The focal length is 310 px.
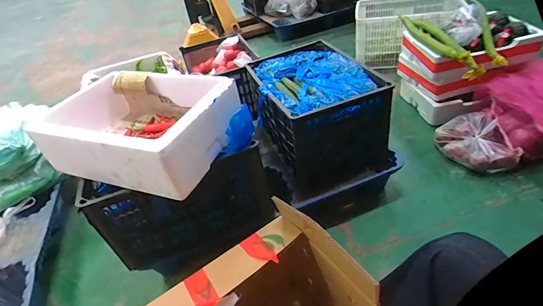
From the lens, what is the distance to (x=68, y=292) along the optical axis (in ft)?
3.43

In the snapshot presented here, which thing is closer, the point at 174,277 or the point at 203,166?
the point at 203,166

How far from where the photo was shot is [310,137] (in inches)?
37.69

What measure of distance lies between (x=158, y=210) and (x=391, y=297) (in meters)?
0.60

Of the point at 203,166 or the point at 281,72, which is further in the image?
the point at 281,72

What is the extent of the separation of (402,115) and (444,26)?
42.1 centimetres

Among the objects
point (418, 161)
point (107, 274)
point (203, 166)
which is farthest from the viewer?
point (418, 161)

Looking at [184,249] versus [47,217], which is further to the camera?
[47,217]

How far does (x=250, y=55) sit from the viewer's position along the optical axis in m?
1.43

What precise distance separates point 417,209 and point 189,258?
80.9 centimetres

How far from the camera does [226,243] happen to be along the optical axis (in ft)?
3.43

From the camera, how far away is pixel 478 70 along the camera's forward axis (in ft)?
3.86

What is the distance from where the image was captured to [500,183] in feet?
3.71

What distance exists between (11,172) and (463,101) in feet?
6.25

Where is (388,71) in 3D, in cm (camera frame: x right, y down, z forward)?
(75.9, -52.9, 199.9)

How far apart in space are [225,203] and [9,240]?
81.4 cm

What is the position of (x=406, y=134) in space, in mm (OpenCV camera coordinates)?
(614, -85, 1408)

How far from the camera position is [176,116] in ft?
3.12

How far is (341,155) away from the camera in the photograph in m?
1.08

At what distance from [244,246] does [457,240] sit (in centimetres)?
43.0

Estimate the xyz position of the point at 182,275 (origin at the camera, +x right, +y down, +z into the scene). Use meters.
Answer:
(-0.302, 0.413, 1.049)

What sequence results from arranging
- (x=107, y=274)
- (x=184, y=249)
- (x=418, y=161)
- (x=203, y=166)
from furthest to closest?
(x=418, y=161)
(x=107, y=274)
(x=184, y=249)
(x=203, y=166)

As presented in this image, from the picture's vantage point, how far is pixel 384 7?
2.09 metres
